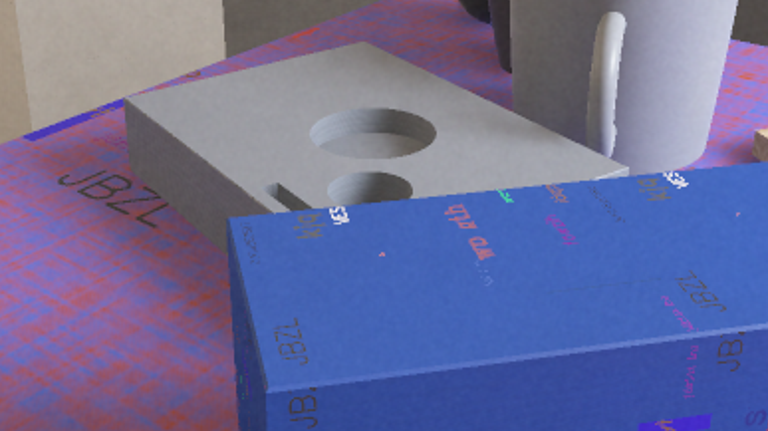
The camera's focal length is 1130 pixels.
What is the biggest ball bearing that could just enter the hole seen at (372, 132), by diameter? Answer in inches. 2.0 inches
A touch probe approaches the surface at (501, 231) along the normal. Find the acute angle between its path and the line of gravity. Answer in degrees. 0 degrees
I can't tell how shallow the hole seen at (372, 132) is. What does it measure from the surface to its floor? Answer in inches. 0.4 inches
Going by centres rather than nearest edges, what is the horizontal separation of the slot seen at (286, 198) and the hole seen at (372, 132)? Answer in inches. 2.5 inches
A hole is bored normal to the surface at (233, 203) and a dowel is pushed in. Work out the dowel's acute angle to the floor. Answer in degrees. 0 degrees
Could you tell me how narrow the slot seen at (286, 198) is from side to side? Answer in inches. 0.3 inches
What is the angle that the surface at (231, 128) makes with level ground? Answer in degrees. 0 degrees
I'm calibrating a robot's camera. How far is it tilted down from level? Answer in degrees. 28 degrees
